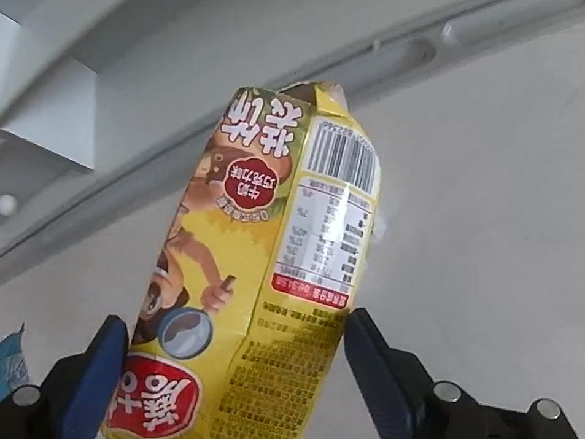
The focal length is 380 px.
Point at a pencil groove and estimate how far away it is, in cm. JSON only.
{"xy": [419, 52], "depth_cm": 21.9}
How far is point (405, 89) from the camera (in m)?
0.22
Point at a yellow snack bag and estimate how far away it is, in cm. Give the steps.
Pixel: (260, 289)
Edges: (157, 257), (344, 322)
Size in the image = sqrt((344 - 157)**2 + (322 - 257)**2) = 198 px
True size ~ 6.2 cm
Distance = focal length * true size / size in the image = 380 * 6.2 / 198 = 11.9 cm
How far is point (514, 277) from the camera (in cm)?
16.2
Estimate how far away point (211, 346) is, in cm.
10.7
